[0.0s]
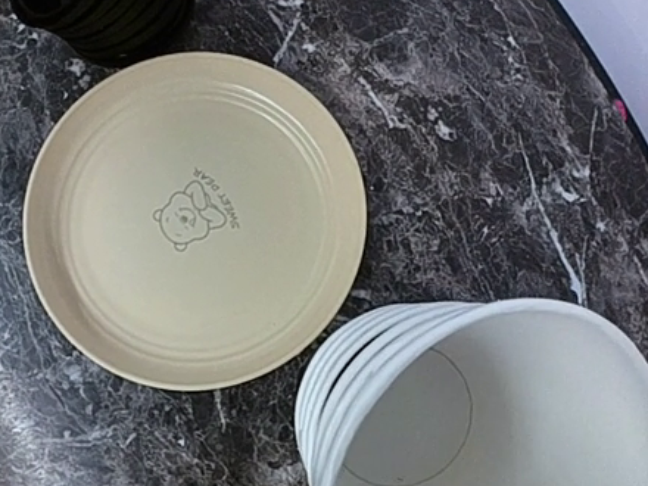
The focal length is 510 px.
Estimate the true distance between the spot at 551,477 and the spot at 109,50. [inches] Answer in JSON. {"estimate_in": 12.1}
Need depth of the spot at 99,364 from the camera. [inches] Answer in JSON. {"estimate_in": 9.8}
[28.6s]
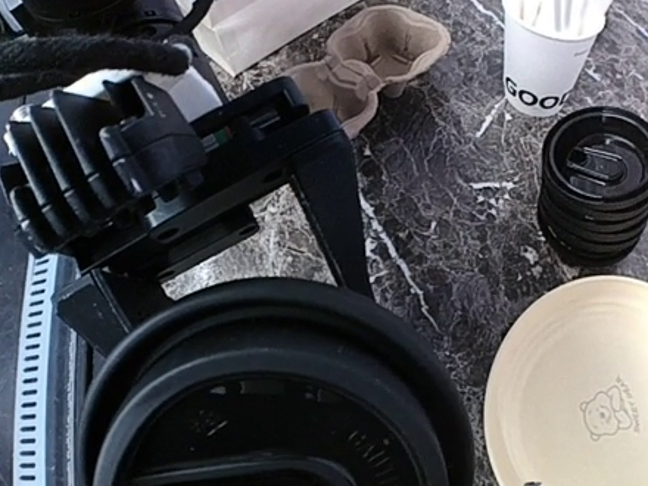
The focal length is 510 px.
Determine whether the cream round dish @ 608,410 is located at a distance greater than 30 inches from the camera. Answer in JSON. {"estimate": false}
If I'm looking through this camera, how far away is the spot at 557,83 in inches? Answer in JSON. {"estimate_in": 15.5}
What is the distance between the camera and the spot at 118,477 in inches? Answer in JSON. {"estimate_in": 3.2}
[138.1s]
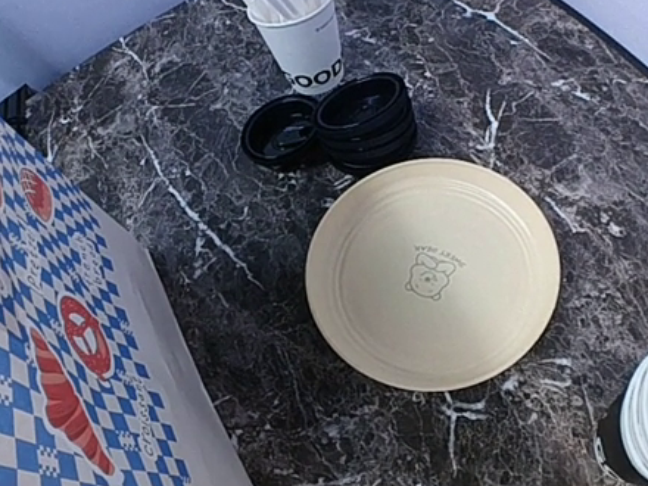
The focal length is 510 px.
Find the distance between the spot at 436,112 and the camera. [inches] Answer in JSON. {"estimate_in": 19.1}
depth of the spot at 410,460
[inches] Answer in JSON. {"estimate_in": 13.3}
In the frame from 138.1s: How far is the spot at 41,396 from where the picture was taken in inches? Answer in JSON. {"estimate_in": 7.0}
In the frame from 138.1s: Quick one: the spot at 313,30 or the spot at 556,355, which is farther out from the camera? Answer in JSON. {"estimate": "spot at 313,30"}
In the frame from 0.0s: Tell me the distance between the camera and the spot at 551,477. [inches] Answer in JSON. {"estimate_in": 5.2}
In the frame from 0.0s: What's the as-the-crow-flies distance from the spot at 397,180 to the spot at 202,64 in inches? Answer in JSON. {"estimate_in": 5.7}
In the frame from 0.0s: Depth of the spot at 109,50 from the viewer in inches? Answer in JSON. {"estimate_in": 10.7}
